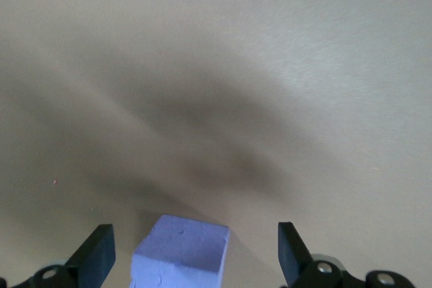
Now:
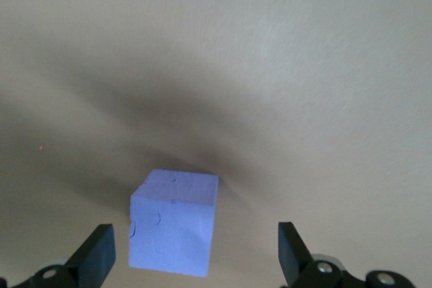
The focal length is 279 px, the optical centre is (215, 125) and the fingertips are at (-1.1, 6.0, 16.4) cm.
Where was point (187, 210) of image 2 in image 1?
[190, 275]
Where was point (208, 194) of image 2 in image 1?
[216, 256]
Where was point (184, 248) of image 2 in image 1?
out of view
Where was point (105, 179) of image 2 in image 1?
[114, 219]
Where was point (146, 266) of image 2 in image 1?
out of view
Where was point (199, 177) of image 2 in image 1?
[209, 229]
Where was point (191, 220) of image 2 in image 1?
[193, 286]
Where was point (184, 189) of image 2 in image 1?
[190, 246]
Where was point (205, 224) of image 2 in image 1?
out of view
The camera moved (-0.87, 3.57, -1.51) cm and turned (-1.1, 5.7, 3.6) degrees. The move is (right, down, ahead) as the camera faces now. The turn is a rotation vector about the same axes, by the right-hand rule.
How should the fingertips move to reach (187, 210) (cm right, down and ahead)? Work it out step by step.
In image 1: (190, 275)
Lens distortion: small
With the camera's turn undone = (190, 275) rotated by (1.1, -5.7, -3.6) degrees = (171, 272)
Parallax in y = 272 − 210 = 62 px
Pixels from centre = 272 − 125 = 147 px
Depth = (focal length × move down − pixels from centre × move ahead) ÷ parallax = (279 × 3.57 − 147 × (-1.51)) ÷ 62 = (996.03 − (-221.97)) ÷ 62 = 1218 ÷ 62 = 19.6 cm
Right of the camera = (x − centre x) × depth ÷ focal length = (187 − 215) × 19.6 ÷ 279 = -2.0 cm
Down from the camera = (y − centre y) × depth ÷ focal length = (210 − 125) × 19.6 ÷ 279 = 6.0 cm
Offset = (right, down, depth) − fingertips = (-2.0, 6.0, 19.6) − (-1.1, 6.0, 16.4) = (-0.9, 0.0, 3.2) cm
Between the fingers? no
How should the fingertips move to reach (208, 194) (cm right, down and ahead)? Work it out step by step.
In image 1: (216, 256)
Lens distortion: small
With the camera's turn undone = (216, 256) rotated by (1.1, -5.7, -3.6) degrees = (196, 250)
Parallax in y = 250 − 194 = 56 px
Pixels from centre = 250 − 125 = 125 px
Depth = (focal length × move down − pixels from centre × move ahead) ÷ parallax = (279 × 3.57 − 125 × (-1.51)) ÷ 56 = (996.03 − (-188.75)) ÷ 56 = 1184.78 ÷ 56 = 21.2 cm
Right of the camera = (x − centre x) × depth ÷ focal length = (208 − 215) × 21.2 ÷ 279 = -0.5 cm
Down from the camera = (y − centre y) × depth ÷ focal length = (194 − 125) × 21.2 ÷ 279 = 5.2 cm
Offset = (right, down, depth) − fingertips = (-0.5, 5.2, 21.2) − (-1.1, 6.0, 16.4) = (0.6, -0.8, 4.8) cm
Between the fingers? no
